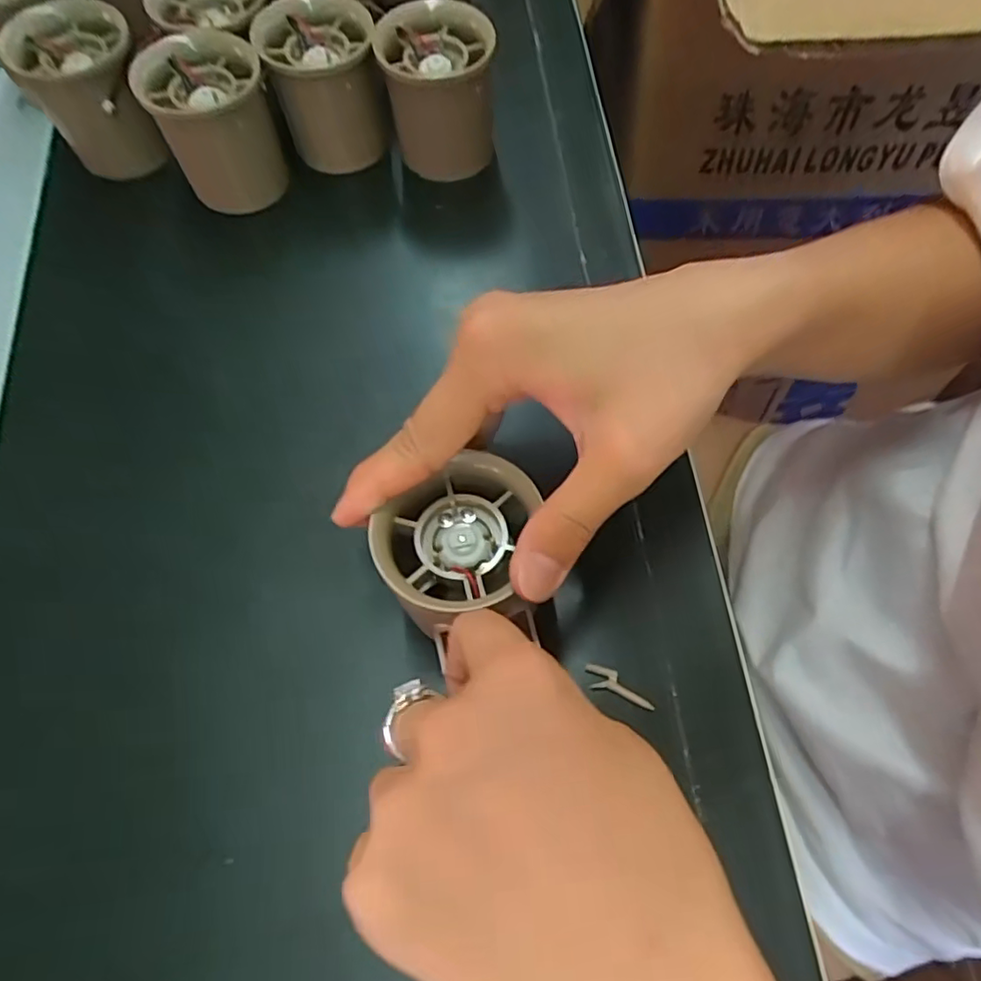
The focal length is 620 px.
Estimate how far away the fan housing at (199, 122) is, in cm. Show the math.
Opposite edges: (165, 36), (271, 207)
Physical size ≈ 9.8 cm
Apparent size = √((271 - 165)² + (207 - 36)²) = 201 px
Depth = focal length · physical size / apparent size = 620 · 9.8 / 201 = 30.2 cm
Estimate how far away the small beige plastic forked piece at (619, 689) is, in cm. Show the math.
Opposite edges: (590, 684), (655, 710)
Physical size ≈ 2.7 cm
Apparent size = √((655 - 590)² + (710 - 684)²) = 70 px
Depth = focal length · physical size / apparent size = 620 · 2.7 / 70 = 23.9 cm
